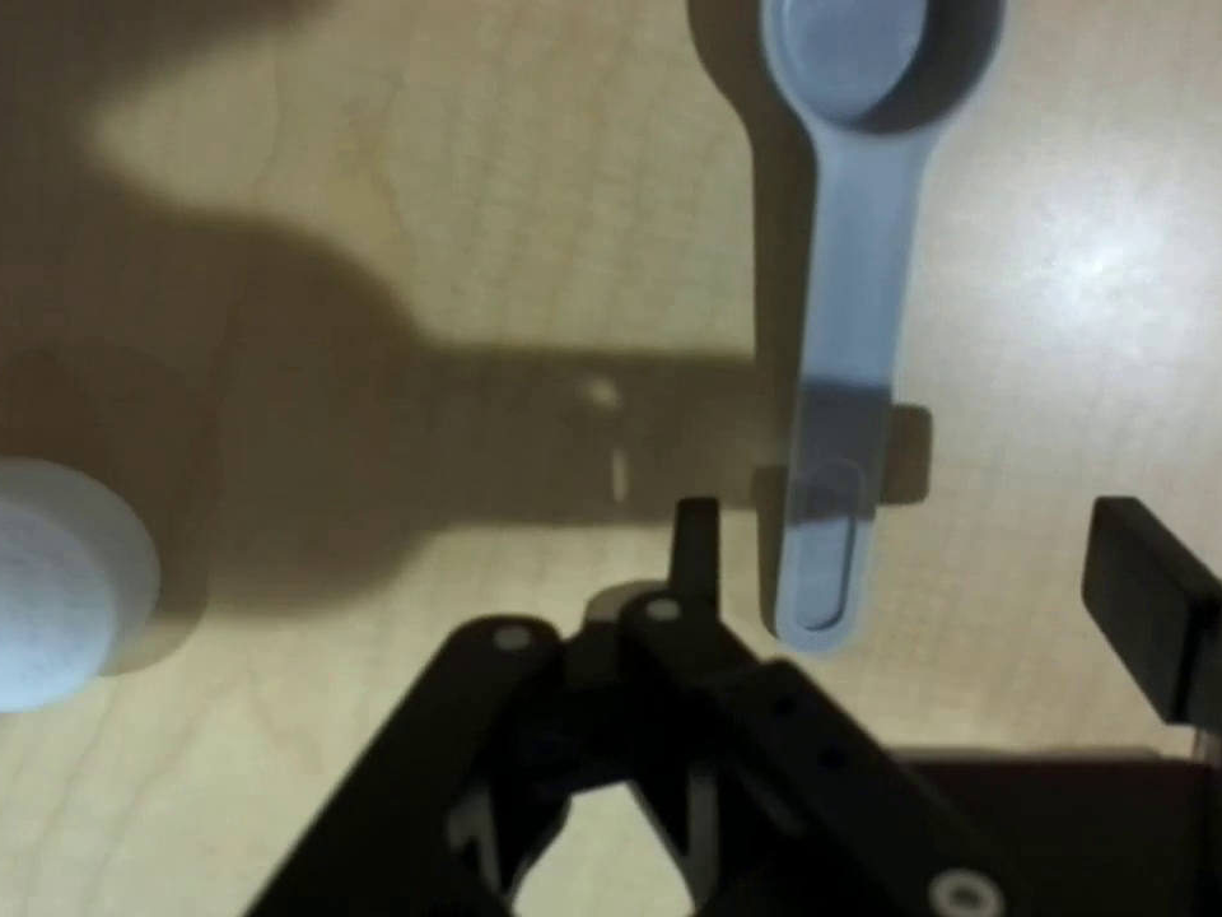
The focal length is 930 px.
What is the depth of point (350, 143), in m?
0.16
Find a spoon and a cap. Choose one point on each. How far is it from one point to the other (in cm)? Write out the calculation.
Spoon: at (862, 274), depth ≈ 17.0 cm
Cap: at (29, 586), depth ≈ 16.5 cm
Gap in the image plane ≈ 15.8 cm
Depth gap = 17.0 − 16.5 = 0.5 cm
Straight-line distance = √(gap in the image plane² + depth gap²) = √(15.8² + 0.5²) = 15.8 cm
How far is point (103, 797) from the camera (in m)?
0.20
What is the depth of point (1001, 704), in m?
0.22
